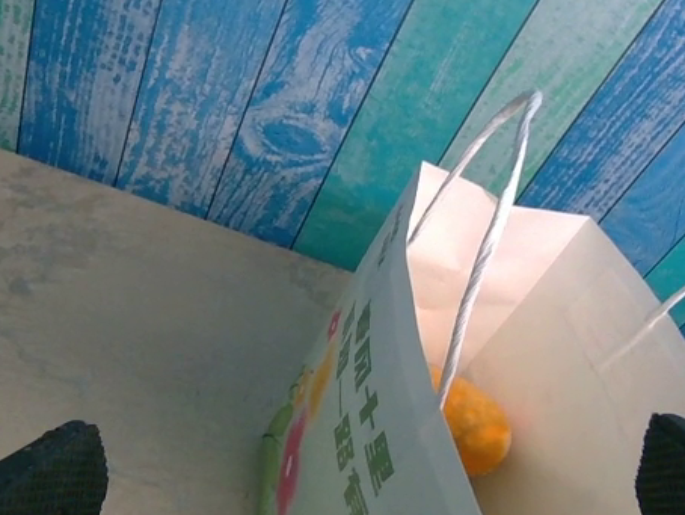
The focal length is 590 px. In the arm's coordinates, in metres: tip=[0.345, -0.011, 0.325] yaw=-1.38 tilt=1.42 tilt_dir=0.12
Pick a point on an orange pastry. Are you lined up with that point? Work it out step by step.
Orange pastry: pixel (474, 429)
Going straight down, the gripper lands: below the picture
Offset right in the picture ≈ 0.141 m
Offset up in the picture ≈ 0.153 m
Picture right, in the arm's axes = (cos(yaw), sin(yaw)) = (cos(-1.38), sin(-1.38)) = (0.190, -0.982)
Picture up, in the arm's axes = (-sin(yaw), cos(yaw)) = (0.982, 0.190)
Move = offset right × picture right + offset up × picture up = 0.141 × (0.190, -0.982) + 0.153 × (0.982, 0.190) = (0.177, -0.109) m
New position = tip + move = (0.345, -0.011) + (0.177, -0.109) = (0.522, -0.120) m
Distance to move = √(0.177² + (-0.109)²) = 0.208 m
Lined up (within 0.02 m)? 0.208 ≥ 0.02, so no
